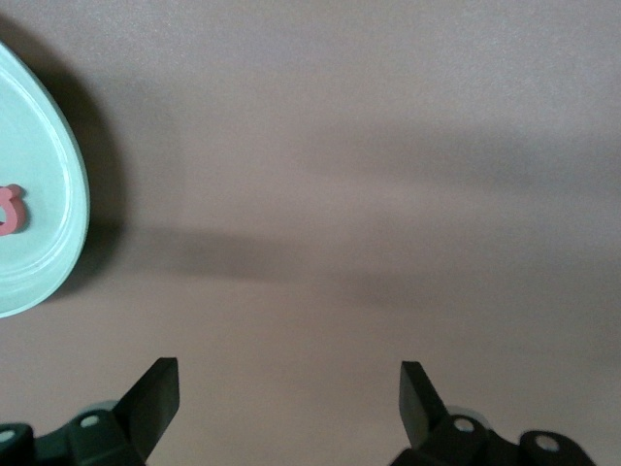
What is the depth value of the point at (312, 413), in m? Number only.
0.322
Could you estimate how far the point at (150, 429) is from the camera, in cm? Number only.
12.6
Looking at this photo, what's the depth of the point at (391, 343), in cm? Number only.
29.5
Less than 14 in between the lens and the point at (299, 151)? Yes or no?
yes
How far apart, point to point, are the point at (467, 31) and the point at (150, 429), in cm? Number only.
24.7
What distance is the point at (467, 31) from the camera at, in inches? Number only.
8.4
